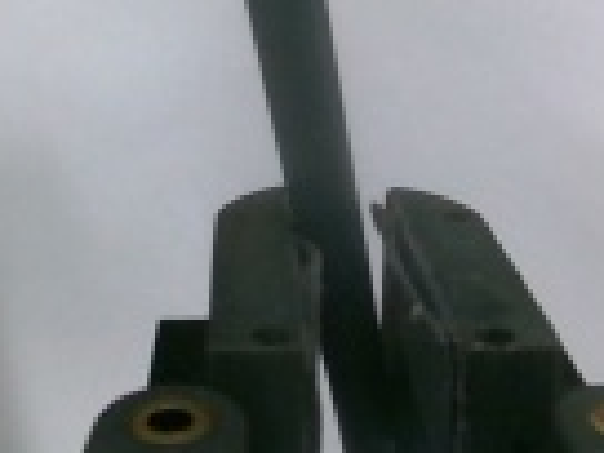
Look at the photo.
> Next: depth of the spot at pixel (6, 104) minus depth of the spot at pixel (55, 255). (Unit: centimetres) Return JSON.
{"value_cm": 8.3}
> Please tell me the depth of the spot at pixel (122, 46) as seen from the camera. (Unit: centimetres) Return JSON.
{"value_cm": 43.6}
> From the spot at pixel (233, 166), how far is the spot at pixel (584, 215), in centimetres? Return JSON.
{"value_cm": 12.4}
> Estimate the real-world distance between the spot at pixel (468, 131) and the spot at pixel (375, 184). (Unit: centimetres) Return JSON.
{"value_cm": 4.6}
